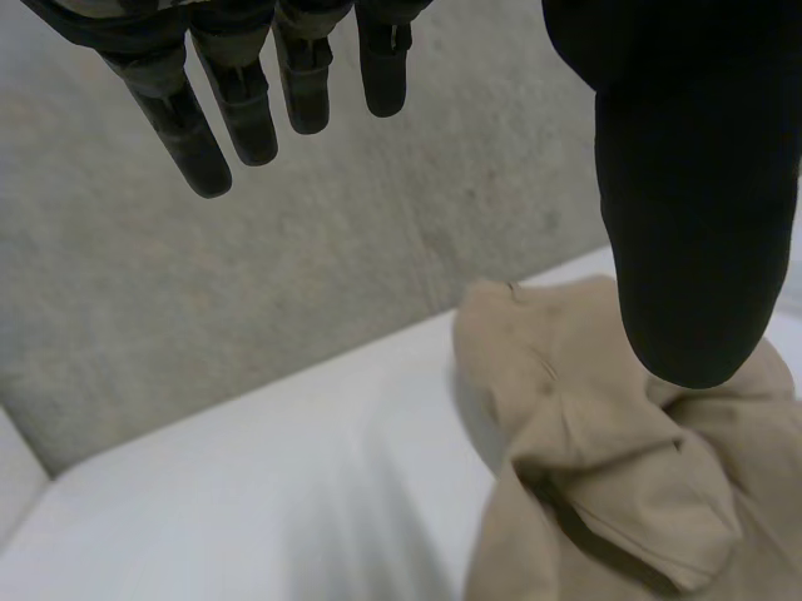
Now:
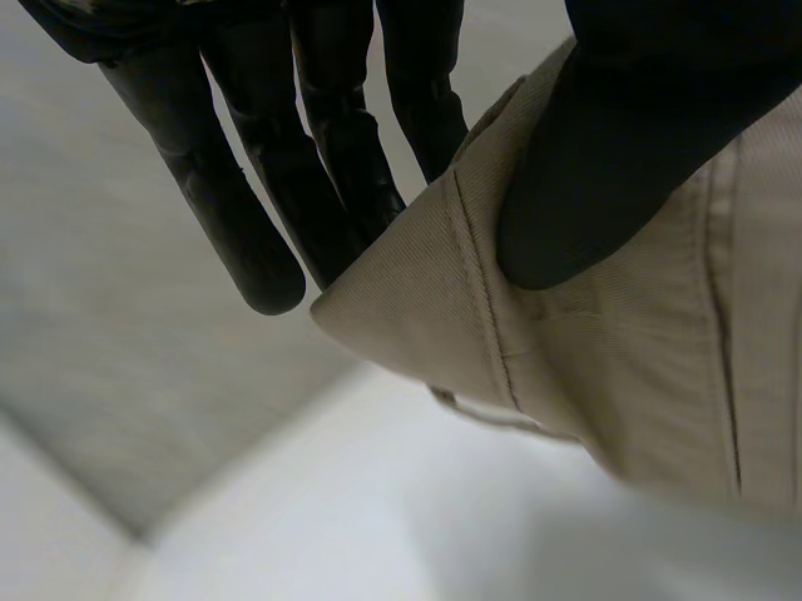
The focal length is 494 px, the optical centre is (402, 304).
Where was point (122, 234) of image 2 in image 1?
[113, 177]
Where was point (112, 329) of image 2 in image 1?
[77, 262]
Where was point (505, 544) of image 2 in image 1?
[393, 546]
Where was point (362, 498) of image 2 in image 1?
[278, 480]
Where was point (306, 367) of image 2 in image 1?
[253, 346]
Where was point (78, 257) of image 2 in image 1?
[63, 186]
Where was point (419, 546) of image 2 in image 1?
[320, 532]
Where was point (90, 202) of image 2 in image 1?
[91, 138]
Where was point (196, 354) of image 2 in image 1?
[152, 307]
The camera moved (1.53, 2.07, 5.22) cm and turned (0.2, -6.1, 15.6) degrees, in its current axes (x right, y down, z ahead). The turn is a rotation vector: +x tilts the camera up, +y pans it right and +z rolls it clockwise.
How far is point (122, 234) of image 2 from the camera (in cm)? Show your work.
Same point in image 1: (113, 177)
Lens distortion: small
Corrected for the turn = (113, 177) rotated by (-0.2, 6.1, -15.6) degrees = (158, 257)
Parallax in x = 158 - 122 = 36 px
Pixels from centre = 158 - 402 = -244 px
Depth = (focal length * move right - pixels from centre * move ahead) / parallax = (494 * 1.53 - (-244) * 5.22) / 36 = (755.82 - (-1273.68)) / 36 = 2029.5 / 36 = 56.4 cm
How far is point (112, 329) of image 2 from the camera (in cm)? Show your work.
Same point in image 1: (77, 262)
Lens distortion: small
Corrected for the turn = (77, 262) rotated by (-0.2, 6.1, -15.6) degrees = (148, 343)
Parallax in x = 148 - 112 = 36 px
Pixels from centre = 148 - 402 = -254 px
Depth = (focal length * move right - pixels from centre * move ahead) / parallax = (494 * 1.53 - (-254) * 5.22) / 36 = (755.82 - (-1325.88)) / 36 = 2081.7 / 36 = 57.8 cm
